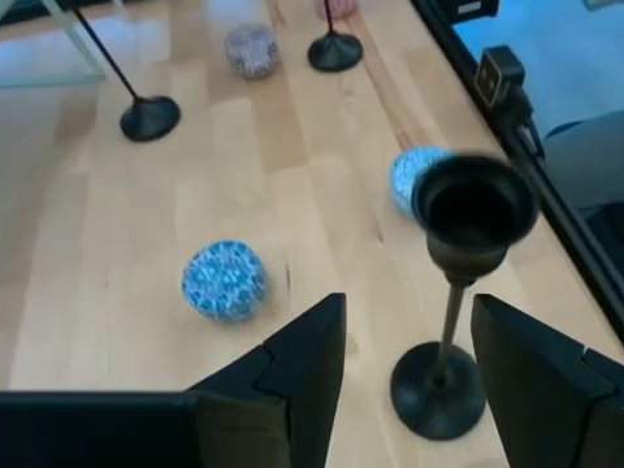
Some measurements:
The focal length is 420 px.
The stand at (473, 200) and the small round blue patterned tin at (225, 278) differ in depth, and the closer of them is the stand.
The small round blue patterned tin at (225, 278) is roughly six centimetres across.
